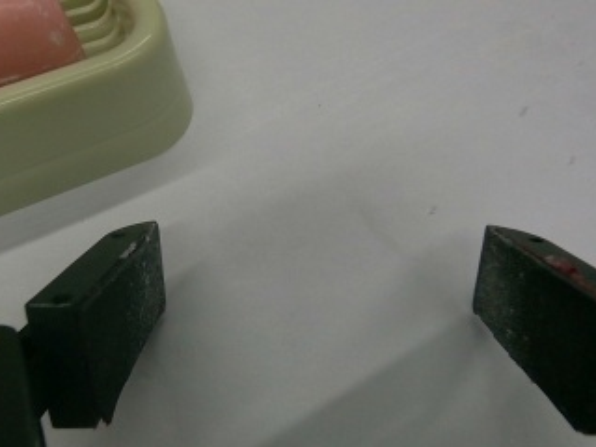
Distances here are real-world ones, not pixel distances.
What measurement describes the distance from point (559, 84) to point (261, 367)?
13.9cm

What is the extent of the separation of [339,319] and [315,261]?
0.054ft

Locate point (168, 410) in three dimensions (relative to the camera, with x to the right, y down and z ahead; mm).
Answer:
(-29, 42, 89)

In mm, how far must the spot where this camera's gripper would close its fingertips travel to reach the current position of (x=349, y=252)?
10

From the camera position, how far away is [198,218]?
0.111 meters

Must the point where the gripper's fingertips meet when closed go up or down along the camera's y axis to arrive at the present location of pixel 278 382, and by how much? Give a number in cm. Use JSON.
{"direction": "down", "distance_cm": 2.9}

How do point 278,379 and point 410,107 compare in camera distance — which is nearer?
point 278,379

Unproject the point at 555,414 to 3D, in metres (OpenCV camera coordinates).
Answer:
(0.059, 0.044, 0.095)

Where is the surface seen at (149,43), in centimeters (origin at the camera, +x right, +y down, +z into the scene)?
(-3.7, -4.4, 9.8)

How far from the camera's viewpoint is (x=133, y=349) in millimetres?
74

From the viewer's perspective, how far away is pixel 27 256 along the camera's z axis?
10.3cm

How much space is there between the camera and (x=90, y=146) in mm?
105

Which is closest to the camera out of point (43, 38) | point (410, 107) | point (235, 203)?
point (43, 38)

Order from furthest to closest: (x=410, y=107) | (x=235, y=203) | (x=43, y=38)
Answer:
(x=410, y=107) → (x=235, y=203) → (x=43, y=38)

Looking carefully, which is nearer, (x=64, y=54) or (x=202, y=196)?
(x=64, y=54)

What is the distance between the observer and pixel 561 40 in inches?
6.16

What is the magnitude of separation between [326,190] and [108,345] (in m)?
0.073

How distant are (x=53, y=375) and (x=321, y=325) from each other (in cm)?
5.9

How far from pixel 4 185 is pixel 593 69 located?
194 mm

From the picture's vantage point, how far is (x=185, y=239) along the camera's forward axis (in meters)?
0.108

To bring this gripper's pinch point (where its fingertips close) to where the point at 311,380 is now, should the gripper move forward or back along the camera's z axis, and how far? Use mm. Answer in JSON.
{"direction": "back", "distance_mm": 20}

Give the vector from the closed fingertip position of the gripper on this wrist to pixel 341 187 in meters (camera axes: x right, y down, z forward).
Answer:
(0.008, -0.018, 0.005)

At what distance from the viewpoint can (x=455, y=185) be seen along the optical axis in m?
0.122

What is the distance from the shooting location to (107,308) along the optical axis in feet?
0.212

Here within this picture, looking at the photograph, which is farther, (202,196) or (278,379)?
(202,196)

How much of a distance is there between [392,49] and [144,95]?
9.1 centimetres

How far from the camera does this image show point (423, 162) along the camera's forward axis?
12.5 cm
